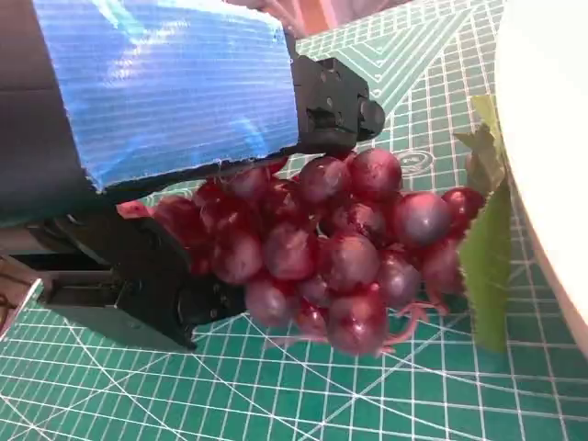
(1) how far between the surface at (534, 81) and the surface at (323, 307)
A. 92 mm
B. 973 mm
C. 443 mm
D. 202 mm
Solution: A
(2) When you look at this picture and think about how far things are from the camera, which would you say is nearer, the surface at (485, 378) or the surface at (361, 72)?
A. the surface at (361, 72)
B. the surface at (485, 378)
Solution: B
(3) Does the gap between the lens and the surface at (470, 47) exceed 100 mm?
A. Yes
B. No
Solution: A
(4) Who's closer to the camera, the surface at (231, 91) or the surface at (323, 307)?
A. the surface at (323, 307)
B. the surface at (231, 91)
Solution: B
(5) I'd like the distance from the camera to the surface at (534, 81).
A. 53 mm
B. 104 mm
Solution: B
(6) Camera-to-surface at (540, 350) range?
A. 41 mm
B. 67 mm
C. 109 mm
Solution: C
